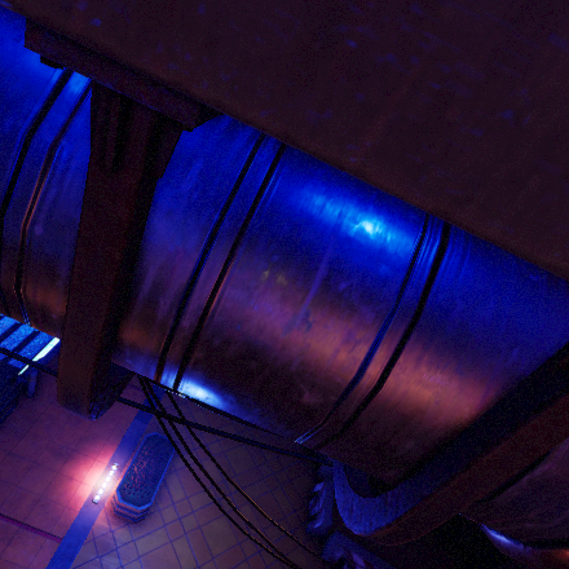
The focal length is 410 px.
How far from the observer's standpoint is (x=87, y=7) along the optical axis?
795mm

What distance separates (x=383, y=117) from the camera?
82 cm

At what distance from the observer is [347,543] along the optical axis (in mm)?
12700

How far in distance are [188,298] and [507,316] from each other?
121cm

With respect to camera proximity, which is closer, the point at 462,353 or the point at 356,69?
the point at 356,69

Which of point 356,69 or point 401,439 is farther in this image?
point 401,439

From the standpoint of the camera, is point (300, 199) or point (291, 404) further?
point (291, 404)

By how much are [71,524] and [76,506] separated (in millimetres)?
458

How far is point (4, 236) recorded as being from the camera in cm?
150

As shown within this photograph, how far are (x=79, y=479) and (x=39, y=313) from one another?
1232cm

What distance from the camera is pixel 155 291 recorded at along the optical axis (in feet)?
5.02

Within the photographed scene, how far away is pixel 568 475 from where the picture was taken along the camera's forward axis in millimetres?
1685

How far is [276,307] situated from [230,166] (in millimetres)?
544

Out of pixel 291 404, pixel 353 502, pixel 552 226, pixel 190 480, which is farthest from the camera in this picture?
pixel 190 480

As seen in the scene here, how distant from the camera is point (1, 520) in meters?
10.4

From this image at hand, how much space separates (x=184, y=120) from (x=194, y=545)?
13.4m

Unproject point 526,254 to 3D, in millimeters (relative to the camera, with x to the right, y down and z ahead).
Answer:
(538, -70, 922)

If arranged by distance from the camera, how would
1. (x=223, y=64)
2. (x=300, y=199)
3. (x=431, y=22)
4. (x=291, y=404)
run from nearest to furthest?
(x=431, y=22) → (x=223, y=64) → (x=300, y=199) → (x=291, y=404)

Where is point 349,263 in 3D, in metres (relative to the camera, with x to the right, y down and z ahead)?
(0.24, -0.08, 1.52)

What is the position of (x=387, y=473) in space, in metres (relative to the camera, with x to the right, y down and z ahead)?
(0.47, 0.87, 1.95)

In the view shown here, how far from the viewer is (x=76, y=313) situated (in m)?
1.42

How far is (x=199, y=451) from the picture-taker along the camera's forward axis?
1394 centimetres

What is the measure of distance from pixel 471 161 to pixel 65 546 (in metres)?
13.1
